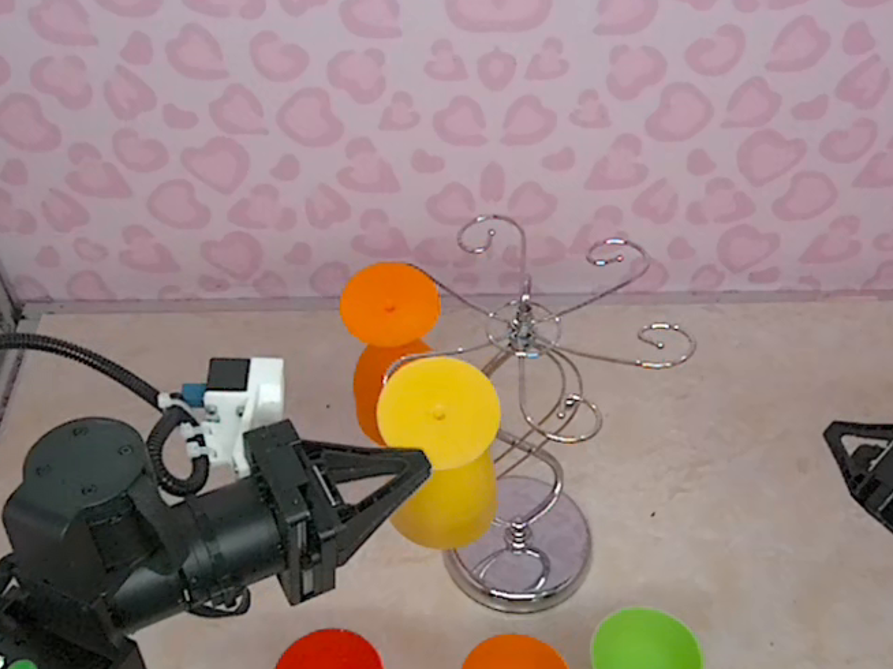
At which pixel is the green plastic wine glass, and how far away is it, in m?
(645, 665), 0.824 m
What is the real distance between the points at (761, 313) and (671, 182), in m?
0.211
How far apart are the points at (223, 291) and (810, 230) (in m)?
0.703
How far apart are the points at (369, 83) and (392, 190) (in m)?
0.133
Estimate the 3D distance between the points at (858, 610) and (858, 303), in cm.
42.8
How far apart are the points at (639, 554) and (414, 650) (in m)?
0.243
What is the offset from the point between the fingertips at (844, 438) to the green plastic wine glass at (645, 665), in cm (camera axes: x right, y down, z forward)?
-14.7, 18.4, 3.4
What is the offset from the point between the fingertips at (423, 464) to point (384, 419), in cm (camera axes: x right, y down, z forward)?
-2.4, -2.7, 1.3
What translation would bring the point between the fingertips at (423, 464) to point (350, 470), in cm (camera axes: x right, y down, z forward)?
-4.4, 0.3, -0.4
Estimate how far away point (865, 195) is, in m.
1.157
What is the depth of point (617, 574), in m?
1.000
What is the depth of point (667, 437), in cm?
110.9
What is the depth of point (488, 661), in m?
0.767
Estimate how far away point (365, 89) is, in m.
1.050
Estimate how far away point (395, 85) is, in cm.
104.9
